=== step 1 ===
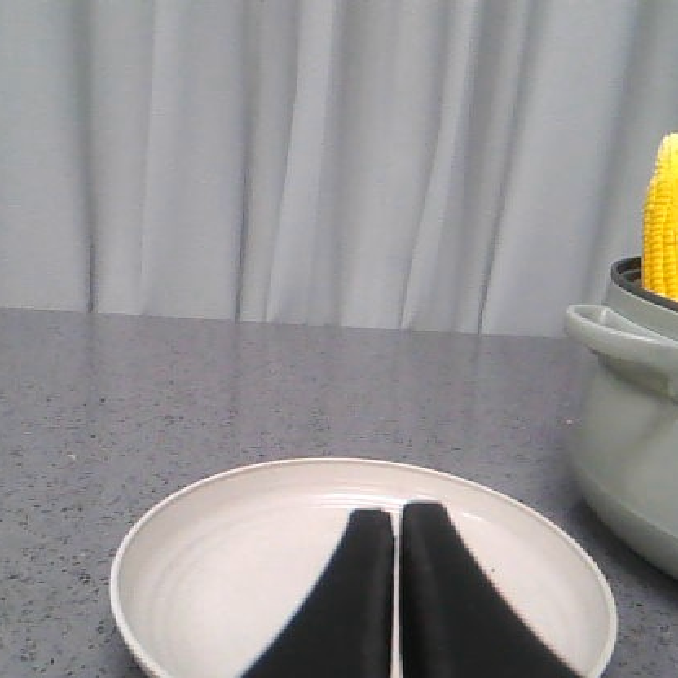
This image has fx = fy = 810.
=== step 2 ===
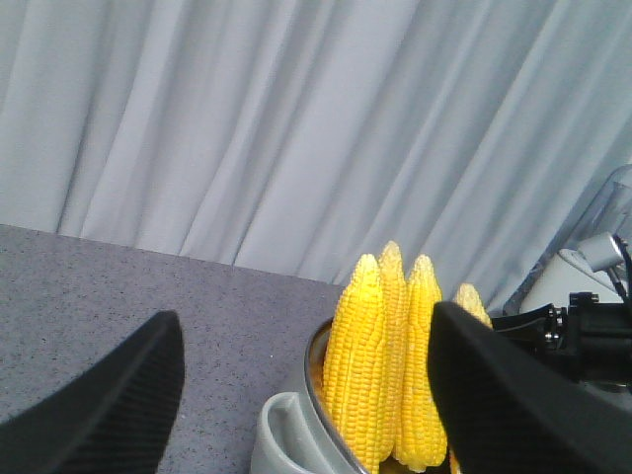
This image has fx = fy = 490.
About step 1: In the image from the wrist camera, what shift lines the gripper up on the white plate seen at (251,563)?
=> Left: 5.9 cm, down: 14.2 cm
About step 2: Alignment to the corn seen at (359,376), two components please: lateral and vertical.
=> Right: 4.2 cm, down: 16.4 cm
